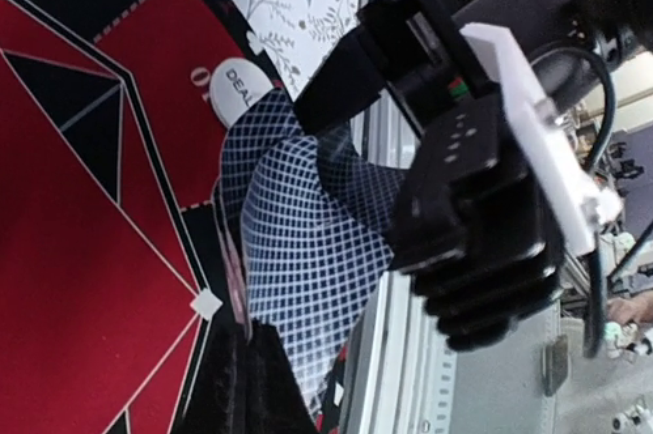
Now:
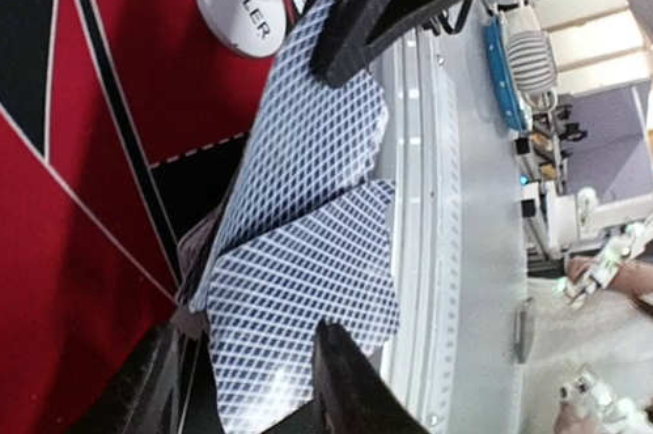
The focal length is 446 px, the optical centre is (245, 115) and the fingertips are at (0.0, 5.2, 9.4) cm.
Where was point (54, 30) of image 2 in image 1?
[120, 133]
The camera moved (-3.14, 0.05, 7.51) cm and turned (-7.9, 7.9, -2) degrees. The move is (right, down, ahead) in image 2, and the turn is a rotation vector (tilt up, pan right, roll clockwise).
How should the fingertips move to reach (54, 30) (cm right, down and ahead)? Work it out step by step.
In image 1: (120, 133)
Lens distortion: too large to triangulate
Depth ≈ 10.6 cm
Right of the camera ≈ -4.9 cm
Down from the camera ≈ -2.2 cm
From the fingertips = (right, down, depth) - fingertips = (-4.9, -2.2, 10.6) - (0.0, 5.2, 9.4) = (-4.9, -7.4, 1.2) cm
Between the fingers? no
